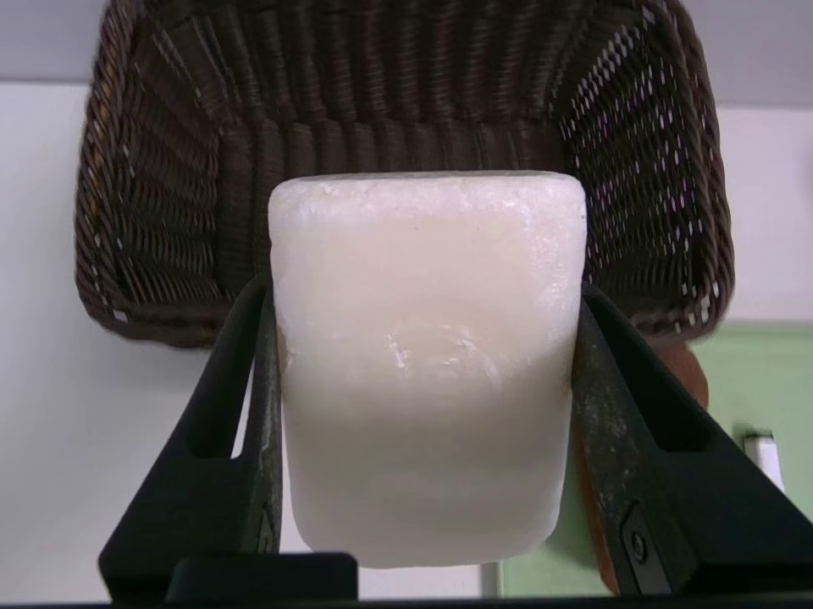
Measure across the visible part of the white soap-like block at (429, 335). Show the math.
Physical size: about 8.9 cm
Endpoints: (426, 172), (435, 565)
Size in pixels = sqrt((435 - 426)^2 + (565 - 172)^2) = 393 px
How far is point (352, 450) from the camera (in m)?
0.12
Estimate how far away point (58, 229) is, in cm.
35.1
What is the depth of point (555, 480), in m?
0.12
